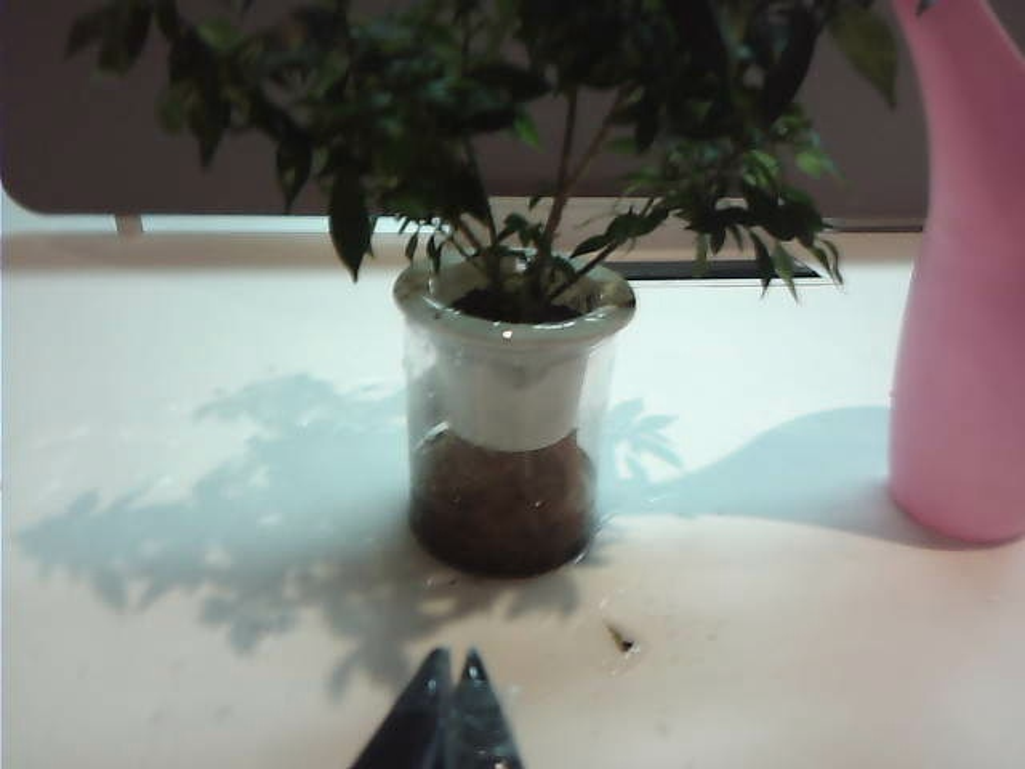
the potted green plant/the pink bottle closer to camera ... potted green plant
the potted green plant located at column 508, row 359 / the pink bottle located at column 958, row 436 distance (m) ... 0.248
